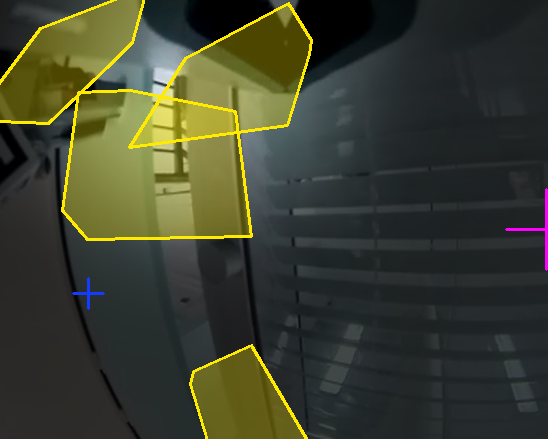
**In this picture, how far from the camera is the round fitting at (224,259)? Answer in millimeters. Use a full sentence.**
The range from the camera to the round fitting at (224,259) is 157 mm.

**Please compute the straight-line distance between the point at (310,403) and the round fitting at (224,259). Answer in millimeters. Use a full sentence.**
The vector from the point at (310,403) to the round fitting at (224,259) has a length of 146 mm.

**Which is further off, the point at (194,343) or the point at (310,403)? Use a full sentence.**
Of the two, the point at (194,343) and the point at (310,403), the farther is the point at (194,343).

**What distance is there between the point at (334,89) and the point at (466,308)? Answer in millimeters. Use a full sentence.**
Measured point to point, the point at (334,89) and the point at (466,308) are 155 mm apart.

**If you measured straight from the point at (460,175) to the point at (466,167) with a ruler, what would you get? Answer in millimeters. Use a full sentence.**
Measured point to point, the point at (460,175) and the point at (466,167) are 5 mm apart.

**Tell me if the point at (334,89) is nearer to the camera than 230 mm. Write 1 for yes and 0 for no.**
1

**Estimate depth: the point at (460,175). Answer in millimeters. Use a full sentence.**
From the lens, the point at (460,175) is about 93 mm away.

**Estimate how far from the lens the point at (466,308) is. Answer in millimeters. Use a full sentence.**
From where the picture was taken, the point at (466,308) is about 100 mm away.

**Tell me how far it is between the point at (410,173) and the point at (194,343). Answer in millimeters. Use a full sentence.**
The vector from the point at (410,173) to the point at (194,343) has a length of 1888 mm.

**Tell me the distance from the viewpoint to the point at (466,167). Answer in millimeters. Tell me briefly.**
The camera depth at the point at (466,167) is 90 mm.

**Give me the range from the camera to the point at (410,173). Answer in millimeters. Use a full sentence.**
The camera is separated from the point at (410,173) by 106 mm.

